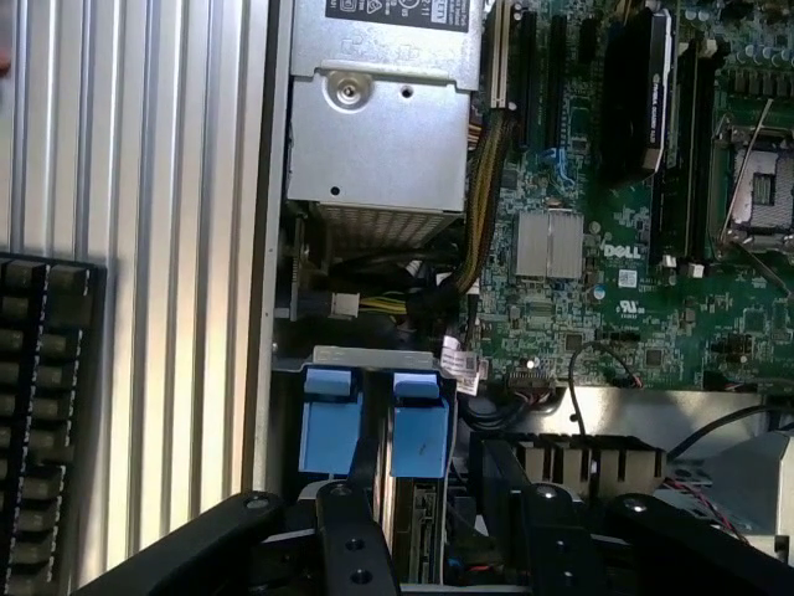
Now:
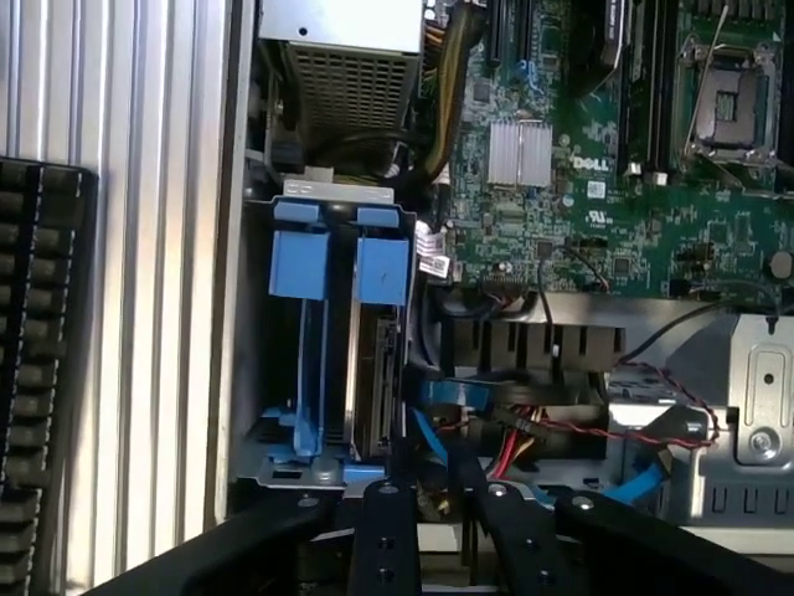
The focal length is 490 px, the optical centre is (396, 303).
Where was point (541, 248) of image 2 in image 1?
[570, 341]
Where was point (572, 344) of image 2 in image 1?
[610, 470]
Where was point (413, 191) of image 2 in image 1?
[442, 305]
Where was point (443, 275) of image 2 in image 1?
[473, 391]
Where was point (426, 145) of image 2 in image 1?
[456, 261]
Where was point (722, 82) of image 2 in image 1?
[759, 164]
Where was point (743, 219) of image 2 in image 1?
[780, 305]
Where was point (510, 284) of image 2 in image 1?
[538, 381]
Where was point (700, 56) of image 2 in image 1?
[737, 138]
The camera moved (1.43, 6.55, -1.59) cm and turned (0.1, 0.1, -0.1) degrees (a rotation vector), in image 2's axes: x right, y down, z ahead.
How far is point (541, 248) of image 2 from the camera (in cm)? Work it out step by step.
Same point in image 1: (570, 341)
Lens distortion: small
Without the rotation = (570, 341) rotated by (-0.1, -0.1, 0.1) degrees = (569, 342)
Disparity in y = 342 - 248 = 94 px
Pixels from centre = 342 - 303 = 39 px
Depth = (focal length * move down - pixels from centre * move ahead) / disparity = (490 * 6.55 - 39 * (-1.59)) / 94 = (3209.5 - (-62.01)) / 94 = 3271.51 / 94 = 34.8 cm
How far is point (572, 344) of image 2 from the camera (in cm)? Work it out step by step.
Same point in image 1: (610, 470)
Lens distortion: small
Without the rotation = (610, 470) rotated by (-0.1, -0.1, 0.1) degrees = (609, 471)
Disparity in y = 471 - 344 = 127 px
Pixels from centre = 471 - 303 = 168 px
Depth = (focal length * move down - pixels from centre * move ahead) / disparity = (490 * 6.55 - 168 * (-1.59)) / 127 = (3209.5 - (-267.12)) / 127 = 3476.62 / 127 = 27.4 cm
